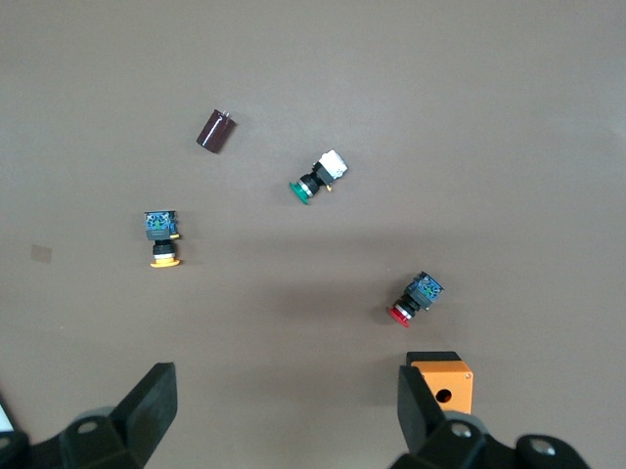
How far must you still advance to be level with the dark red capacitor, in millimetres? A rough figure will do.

Around 358 mm forward.

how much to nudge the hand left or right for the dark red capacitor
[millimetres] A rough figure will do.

121 mm to the left, approximately.

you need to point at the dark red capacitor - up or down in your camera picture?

Should be up.

